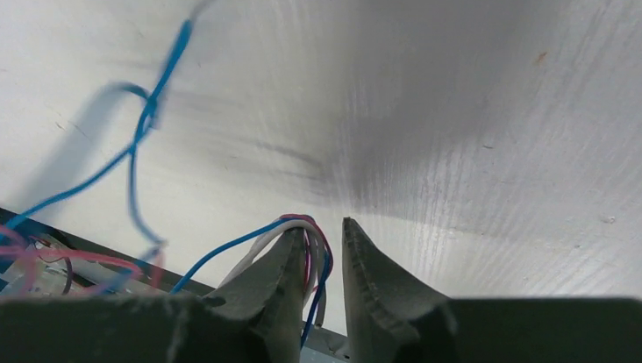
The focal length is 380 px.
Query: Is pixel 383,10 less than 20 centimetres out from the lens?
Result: Yes
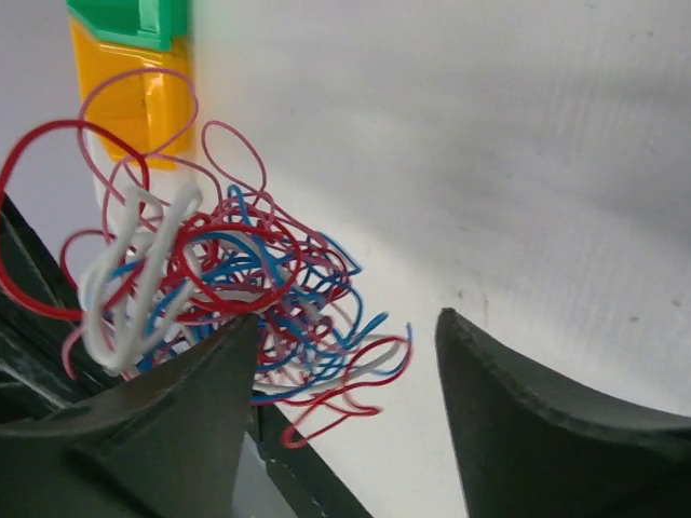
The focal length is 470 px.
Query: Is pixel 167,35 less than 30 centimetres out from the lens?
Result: No
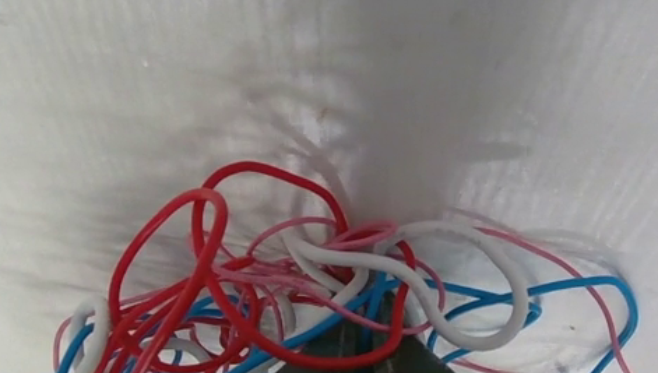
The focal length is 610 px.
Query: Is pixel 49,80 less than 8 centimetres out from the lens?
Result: No
